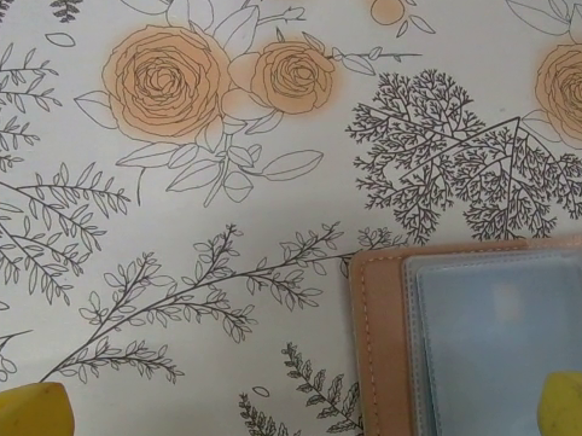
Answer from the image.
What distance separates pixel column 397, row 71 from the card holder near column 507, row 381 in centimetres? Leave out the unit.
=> 10.8
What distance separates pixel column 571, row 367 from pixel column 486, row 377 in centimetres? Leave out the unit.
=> 3.0
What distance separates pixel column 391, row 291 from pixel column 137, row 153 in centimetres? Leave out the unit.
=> 9.0
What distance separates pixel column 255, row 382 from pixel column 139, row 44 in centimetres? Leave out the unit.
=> 11.3
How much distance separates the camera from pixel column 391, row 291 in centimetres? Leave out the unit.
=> 14.2
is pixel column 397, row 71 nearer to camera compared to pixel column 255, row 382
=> no
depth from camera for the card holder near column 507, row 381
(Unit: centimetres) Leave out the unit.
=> 14.5
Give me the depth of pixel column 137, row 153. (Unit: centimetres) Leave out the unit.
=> 14.8
